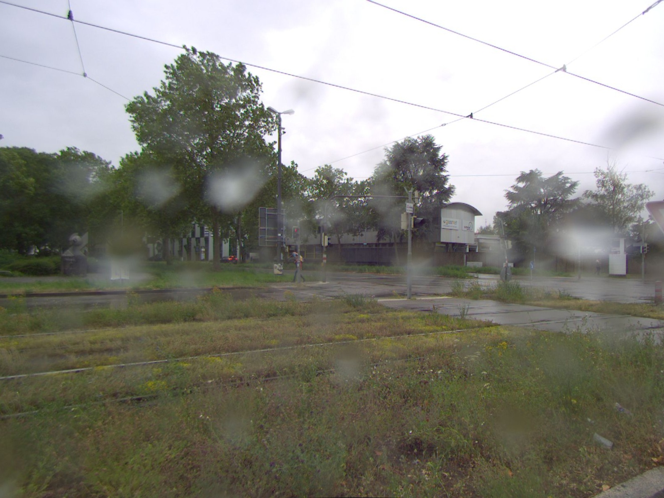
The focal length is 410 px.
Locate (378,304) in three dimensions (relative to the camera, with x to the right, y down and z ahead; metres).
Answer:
(1.31, 1.49, 11.36)

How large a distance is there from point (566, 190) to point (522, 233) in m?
48.1

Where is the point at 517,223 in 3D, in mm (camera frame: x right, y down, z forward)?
(23433, -3027, 50176)

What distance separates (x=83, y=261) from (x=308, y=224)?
3908cm

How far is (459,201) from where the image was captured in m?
61.5

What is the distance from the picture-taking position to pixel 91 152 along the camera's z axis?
6824 centimetres

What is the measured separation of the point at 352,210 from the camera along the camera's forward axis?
55776 millimetres

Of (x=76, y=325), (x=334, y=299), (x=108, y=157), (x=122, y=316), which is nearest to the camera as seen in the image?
(x=76, y=325)

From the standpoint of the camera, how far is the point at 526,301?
505 inches

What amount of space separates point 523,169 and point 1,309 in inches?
3195

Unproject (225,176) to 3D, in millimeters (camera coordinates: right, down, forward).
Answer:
(-8014, -5244, 31710)

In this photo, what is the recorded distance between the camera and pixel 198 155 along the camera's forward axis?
3986cm

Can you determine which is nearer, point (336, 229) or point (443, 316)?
point (443, 316)

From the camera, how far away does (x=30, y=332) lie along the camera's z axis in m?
7.46

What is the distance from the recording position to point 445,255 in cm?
5743

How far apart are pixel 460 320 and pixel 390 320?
1.69m

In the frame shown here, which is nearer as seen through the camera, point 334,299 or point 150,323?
point 150,323

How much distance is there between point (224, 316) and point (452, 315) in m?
5.18

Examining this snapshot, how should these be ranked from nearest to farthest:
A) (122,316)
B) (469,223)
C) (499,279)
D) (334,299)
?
(122,316) < (334,299) < (499,279) < (469,223)

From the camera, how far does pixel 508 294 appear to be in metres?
14.3

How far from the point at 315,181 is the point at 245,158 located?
28215mm

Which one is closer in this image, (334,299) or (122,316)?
(122,316)

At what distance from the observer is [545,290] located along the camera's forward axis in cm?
1489
